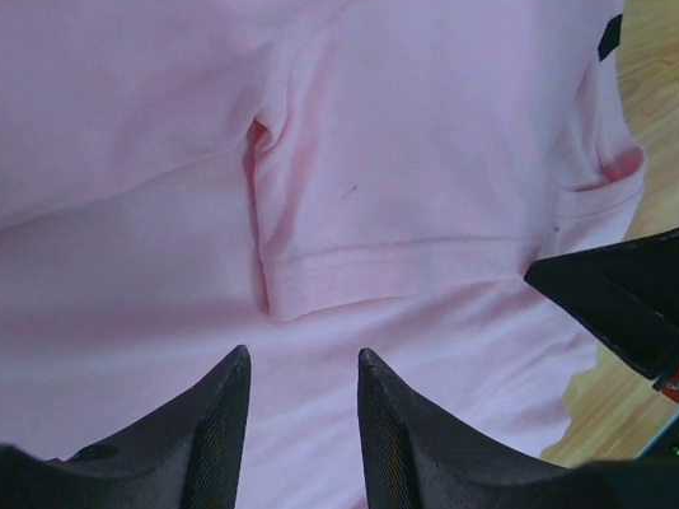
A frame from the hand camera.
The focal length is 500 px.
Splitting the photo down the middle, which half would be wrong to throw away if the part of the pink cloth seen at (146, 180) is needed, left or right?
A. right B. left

B

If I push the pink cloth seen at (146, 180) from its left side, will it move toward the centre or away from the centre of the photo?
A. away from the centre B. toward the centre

B

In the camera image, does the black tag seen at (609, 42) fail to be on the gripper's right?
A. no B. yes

A

